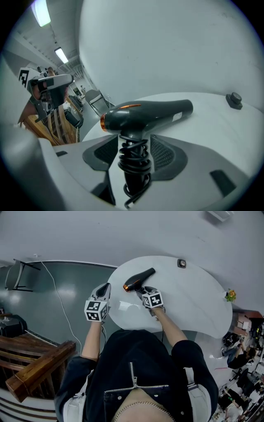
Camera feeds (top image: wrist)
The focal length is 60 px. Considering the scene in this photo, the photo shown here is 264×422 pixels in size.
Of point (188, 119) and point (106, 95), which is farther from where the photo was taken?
point (106, 95)

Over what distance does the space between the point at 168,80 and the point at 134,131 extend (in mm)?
310

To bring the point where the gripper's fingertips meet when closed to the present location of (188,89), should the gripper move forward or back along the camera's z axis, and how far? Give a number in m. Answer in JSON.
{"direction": "forward", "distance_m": 0.121}

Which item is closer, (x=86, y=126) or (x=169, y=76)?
(x=169, y=76)

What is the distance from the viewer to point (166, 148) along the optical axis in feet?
0.204

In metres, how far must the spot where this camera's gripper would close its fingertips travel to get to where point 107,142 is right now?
0.043

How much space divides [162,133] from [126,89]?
1.940 ft

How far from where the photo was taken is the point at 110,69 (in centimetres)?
65.7

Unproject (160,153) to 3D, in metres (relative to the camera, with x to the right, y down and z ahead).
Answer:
(0.040, 0.069, 0.071)

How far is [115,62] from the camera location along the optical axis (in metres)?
0.509

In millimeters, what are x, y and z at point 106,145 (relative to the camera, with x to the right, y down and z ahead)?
(-34, 56, 72)

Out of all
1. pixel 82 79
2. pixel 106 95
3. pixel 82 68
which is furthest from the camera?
pixel 82 79

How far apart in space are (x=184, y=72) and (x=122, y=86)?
587mm

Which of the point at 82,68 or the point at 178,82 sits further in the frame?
the point at 82,68

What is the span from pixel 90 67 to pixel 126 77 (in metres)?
1.447

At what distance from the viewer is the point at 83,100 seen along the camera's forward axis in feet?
10.493

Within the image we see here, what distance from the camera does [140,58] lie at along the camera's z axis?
320 millimetres

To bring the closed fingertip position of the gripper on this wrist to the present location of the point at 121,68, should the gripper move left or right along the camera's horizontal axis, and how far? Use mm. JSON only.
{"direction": "left", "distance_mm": 86}

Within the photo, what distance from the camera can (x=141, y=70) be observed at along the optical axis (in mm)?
374

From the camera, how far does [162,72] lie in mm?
283

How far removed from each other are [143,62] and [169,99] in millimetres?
269

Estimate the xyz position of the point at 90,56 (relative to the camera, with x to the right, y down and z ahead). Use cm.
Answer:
(-78.4, -91.5, 85.7)

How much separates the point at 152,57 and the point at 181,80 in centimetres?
18.2

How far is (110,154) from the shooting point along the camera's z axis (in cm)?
7.7

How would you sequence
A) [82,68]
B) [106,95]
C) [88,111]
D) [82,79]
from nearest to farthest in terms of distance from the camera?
1. [106,95]
2. [88,111]
3. [82,68]
4. [82,79]

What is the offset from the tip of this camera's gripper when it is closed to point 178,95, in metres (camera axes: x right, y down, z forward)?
(0.176, -0.086, 0.094)

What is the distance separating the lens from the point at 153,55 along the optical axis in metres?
0.257
